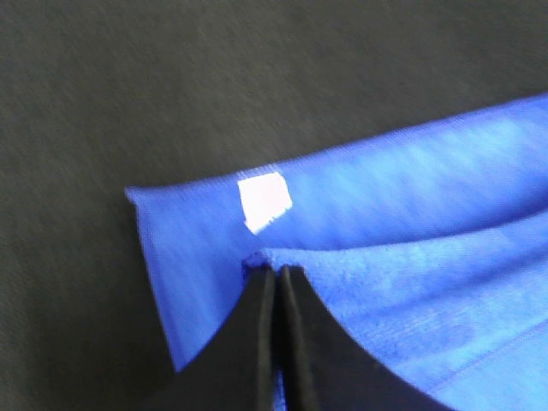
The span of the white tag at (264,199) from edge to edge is 0.028 m.
